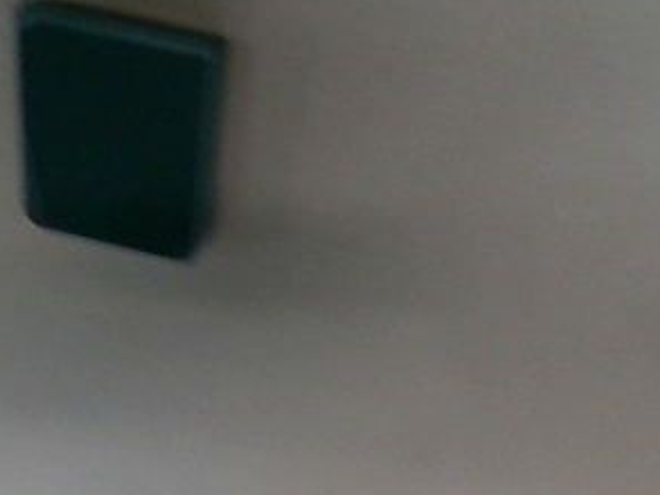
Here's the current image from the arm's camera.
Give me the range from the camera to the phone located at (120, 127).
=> Roughly 308 mm from the viewpoint.
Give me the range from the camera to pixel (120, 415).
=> Roughly 389 mm from the viewpoint.
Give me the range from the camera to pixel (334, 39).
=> Roughly 295 mm from the viewpoint.
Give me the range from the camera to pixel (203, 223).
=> Roughly 320 mm from the viewpoint.
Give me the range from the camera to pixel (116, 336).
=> Roughly 370 mm from the viewpoint.
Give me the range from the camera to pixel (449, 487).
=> Roughly 361 mm from the viewpoint.
